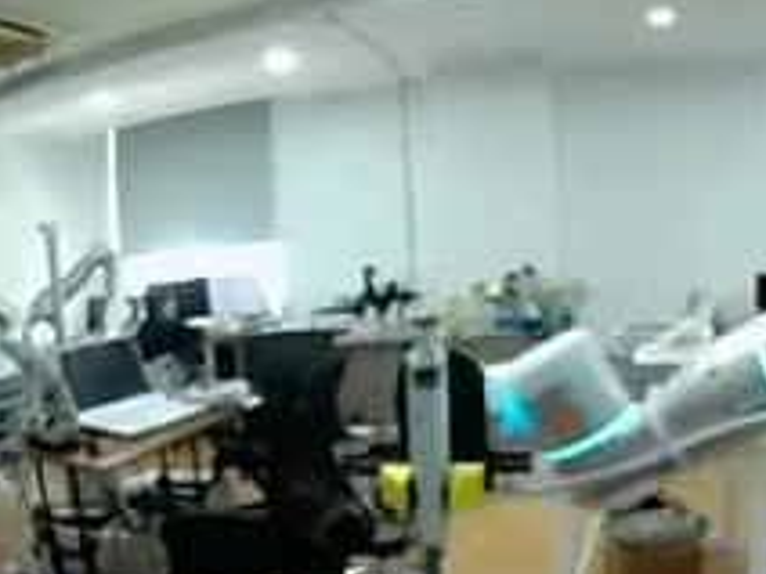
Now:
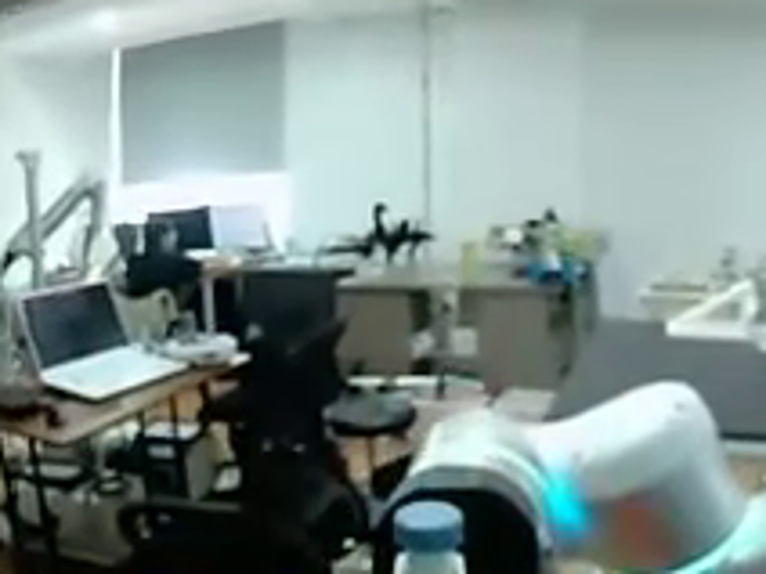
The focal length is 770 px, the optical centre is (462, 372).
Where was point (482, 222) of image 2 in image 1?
[465, 278]
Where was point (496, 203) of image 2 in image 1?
[477, 261]
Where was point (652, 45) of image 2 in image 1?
[616, 103]
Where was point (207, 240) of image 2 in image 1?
[206, 308]
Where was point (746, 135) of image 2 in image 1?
[709, 182]
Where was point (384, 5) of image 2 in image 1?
[364, 79]
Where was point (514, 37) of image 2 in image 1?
[487, 104]
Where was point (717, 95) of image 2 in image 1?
[680, 147]
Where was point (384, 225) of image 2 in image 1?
[374, 286]
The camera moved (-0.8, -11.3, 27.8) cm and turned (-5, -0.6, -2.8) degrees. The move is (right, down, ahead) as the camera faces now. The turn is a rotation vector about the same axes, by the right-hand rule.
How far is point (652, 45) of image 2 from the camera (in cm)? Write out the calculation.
Match in image 1: (616, 103)
Lens distortion: too large to triangulate
Depth ≈ 449.4 cm
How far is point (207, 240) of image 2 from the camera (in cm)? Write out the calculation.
Match in image 1: (206, 308)
Lens distortion: too large to triangulate
Depth ≈ 543.8 cm
